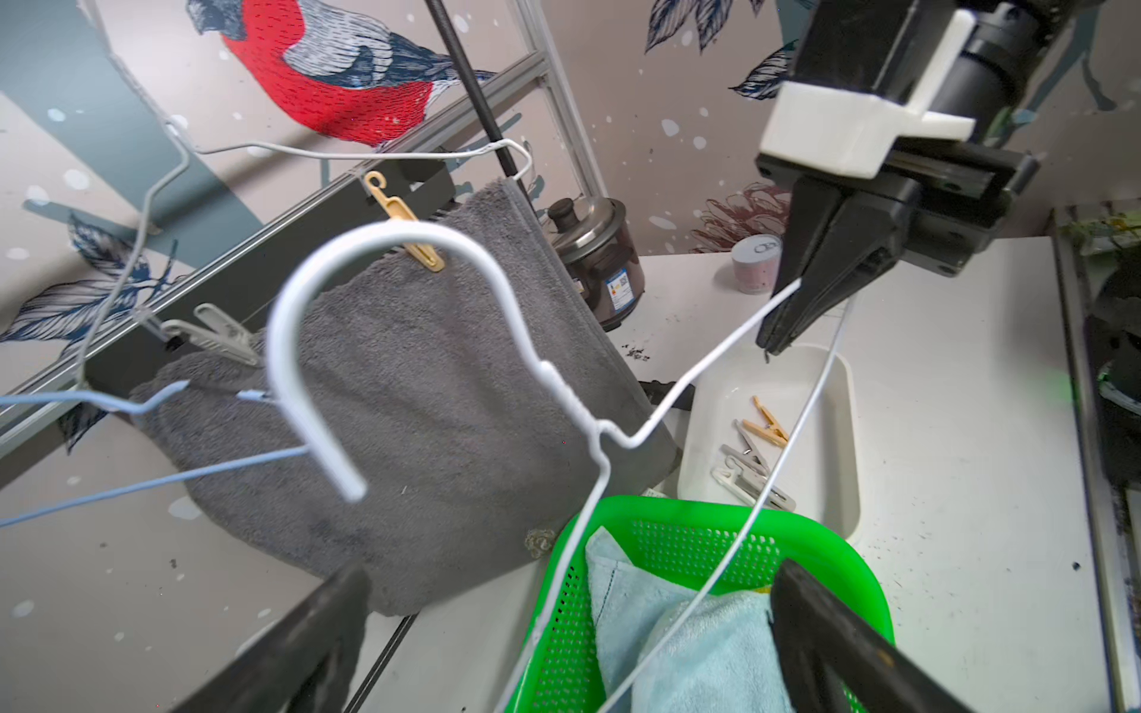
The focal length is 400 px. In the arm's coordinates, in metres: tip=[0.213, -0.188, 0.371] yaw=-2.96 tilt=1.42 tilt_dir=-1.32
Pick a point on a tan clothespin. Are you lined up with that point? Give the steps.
Tan clothespin: pixel (429, 263)
Going straight down, the gripper lands: below the picture
Offset right in the picture ≈ -0.115 m
Offset up in the picture ≈ 0.246 m
Picture right, in the arm's axes = (cos(yaw), sin(yaw)) = (cos(-2.96), sin(-2.96)) = (-0.984, -0.181)
Picture up, in the arm's axes = (-sin(yaw), cos(yaw)) = (0.181, -0.984)
Move = offset right * picture right + offset up * picture up = -0.115 * (-0.984, -0.181) + 0.246 * (0.181, -0.984) = (0.158, -0.221) m
Goal = tip + move = (0.213, -0.188) + (0.158, -0.221) = (0.371, -0.409) m
Length of the move = sqrt(0.158^2 + (-0.221)^2) = 0.272 m
Lined up (within 0.02 m)? 0.272 >= 0.02, so no
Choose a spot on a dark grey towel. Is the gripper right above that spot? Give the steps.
Dark grey towel: pixel (465, 447)
Going straight down, the gripper lands: below the picture
Offset right in the picture ≈ -0.188 m
Offset up in the picture ≈ 0.228 m
Picture right, in the arm's axes = (cos(yaw), sin(yaw)) = (cos(-2.96), sin(-2.96)) = (-0.984, -0.181)
Picture up, in the arm's axes = (-sin(yaw), cos(yaw)) = (0.181, -0.984)
Move = offset right * picture right + offset up * picture up = -0.188 * (-0.984, -0.181) + 0.228 * (0.181, -0.984) = (0.226, -0.190) m
Goal = tip + move = (0.213, -0.188) + (0.226, -0.190) = (0.439, -0.378) m
Length of the move = sqrt(0.226^2 + (-0.190)^2) = 0.295 m
Lined up (within 0.02 m)? 0.295 >= 0.02, so no
